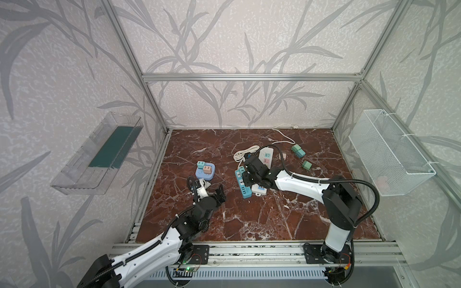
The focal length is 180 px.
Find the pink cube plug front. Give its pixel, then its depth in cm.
(207, 170), 95.1 cm
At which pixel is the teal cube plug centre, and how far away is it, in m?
(200, 164), 0.972 m
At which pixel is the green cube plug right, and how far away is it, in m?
(306, 165), 1.034 m
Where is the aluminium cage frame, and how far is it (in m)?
(144, 78), 0.964 m
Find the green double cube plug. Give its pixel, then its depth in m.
(298, 151), 1.090 m
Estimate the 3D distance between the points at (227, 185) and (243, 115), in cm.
49.4
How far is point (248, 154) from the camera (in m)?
0.815
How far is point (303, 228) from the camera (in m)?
0.830
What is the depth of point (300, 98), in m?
1.108
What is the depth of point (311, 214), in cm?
87.3
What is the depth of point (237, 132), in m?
1.235
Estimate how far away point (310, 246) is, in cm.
77.3
